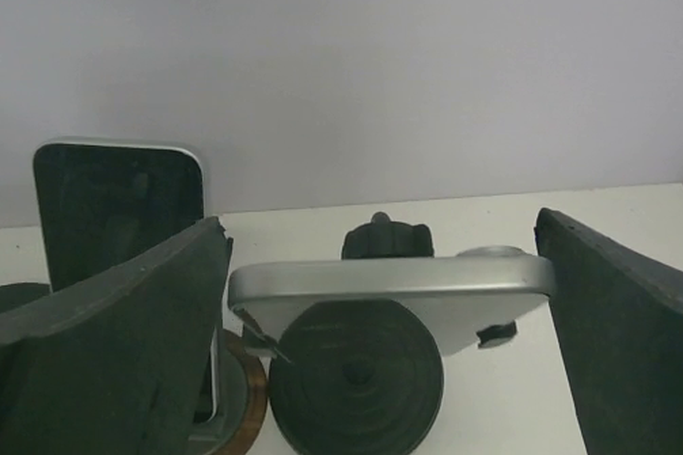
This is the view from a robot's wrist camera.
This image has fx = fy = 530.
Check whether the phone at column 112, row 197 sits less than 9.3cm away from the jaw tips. No.
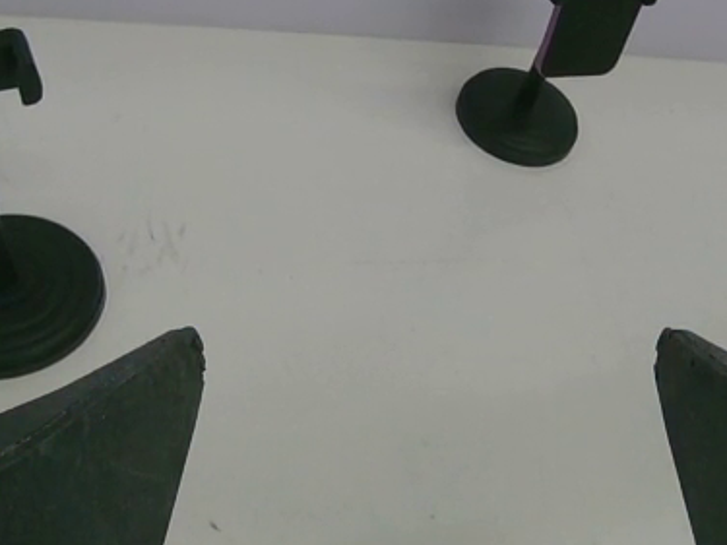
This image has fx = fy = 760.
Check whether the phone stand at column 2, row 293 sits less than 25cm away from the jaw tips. No.
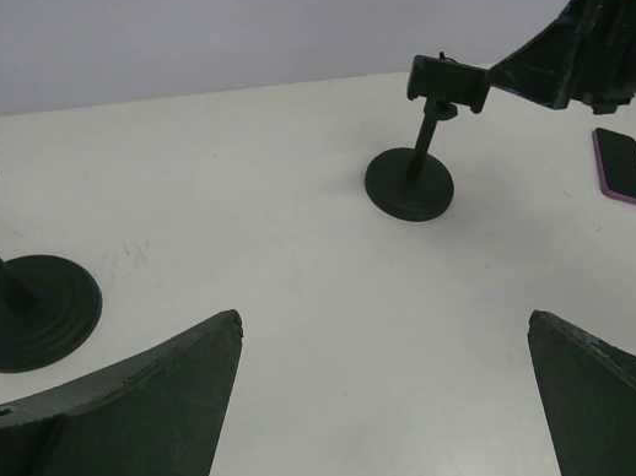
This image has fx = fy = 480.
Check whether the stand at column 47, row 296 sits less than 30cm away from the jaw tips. No.
